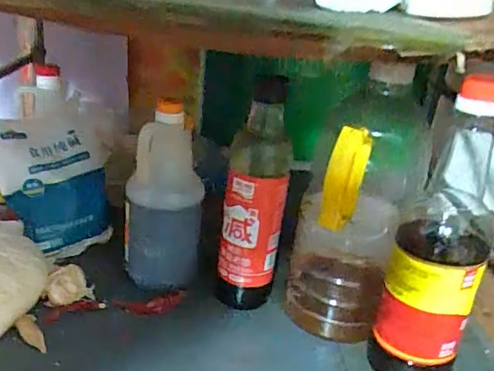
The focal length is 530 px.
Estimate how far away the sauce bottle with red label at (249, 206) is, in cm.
56.2
